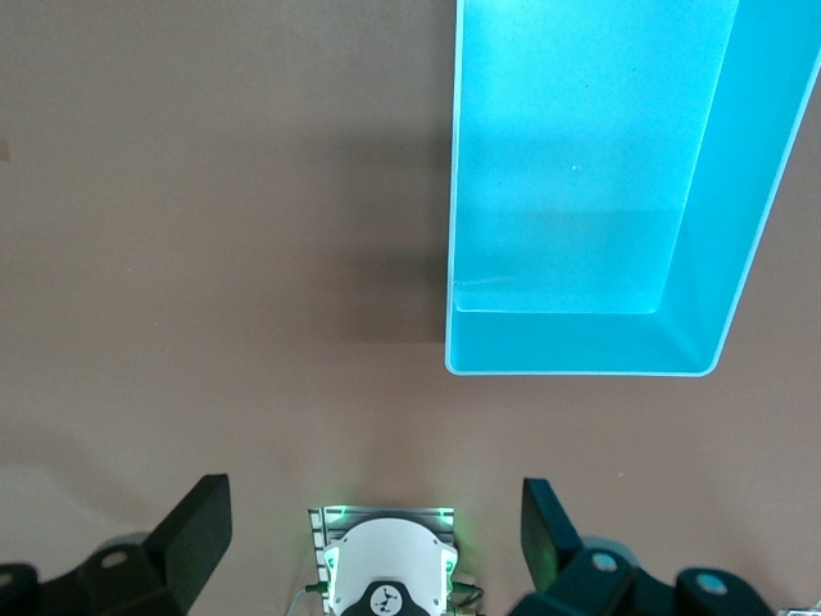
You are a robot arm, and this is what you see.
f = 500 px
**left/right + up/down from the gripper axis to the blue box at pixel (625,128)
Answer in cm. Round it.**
Right: 20 cm; up: 19 cm.

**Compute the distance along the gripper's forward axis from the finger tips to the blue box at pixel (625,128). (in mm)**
301 mm.

